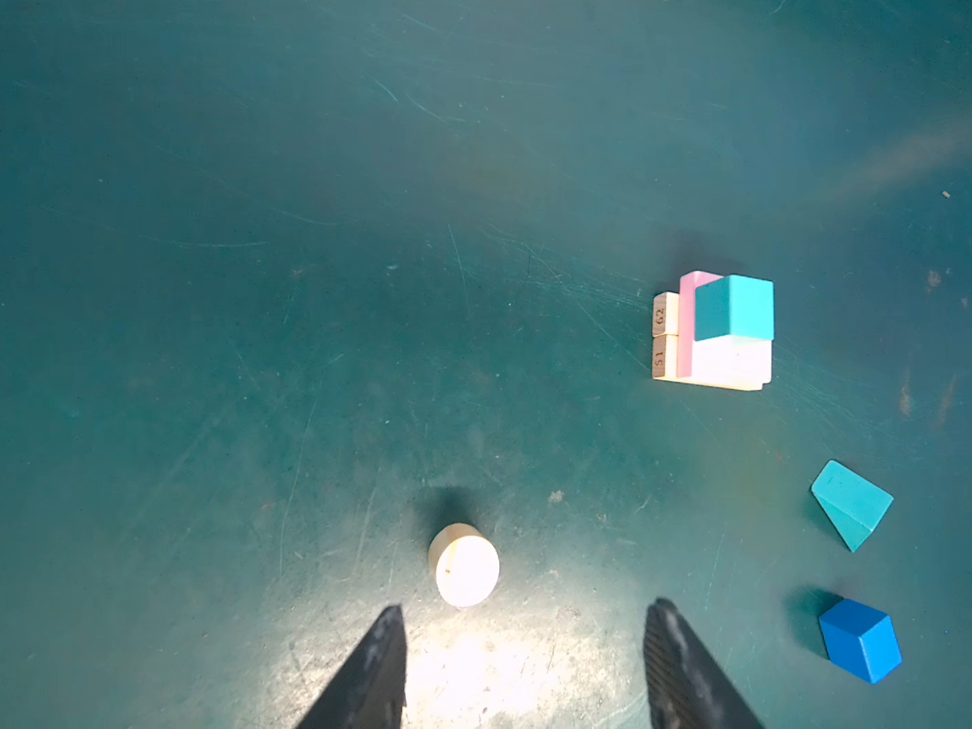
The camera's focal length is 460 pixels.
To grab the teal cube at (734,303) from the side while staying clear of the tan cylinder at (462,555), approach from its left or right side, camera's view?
Right
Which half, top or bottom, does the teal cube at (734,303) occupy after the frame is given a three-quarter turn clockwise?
Top
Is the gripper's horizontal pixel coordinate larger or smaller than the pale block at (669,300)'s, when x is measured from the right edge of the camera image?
Larger
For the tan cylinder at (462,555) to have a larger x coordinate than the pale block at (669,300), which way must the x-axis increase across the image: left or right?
Left
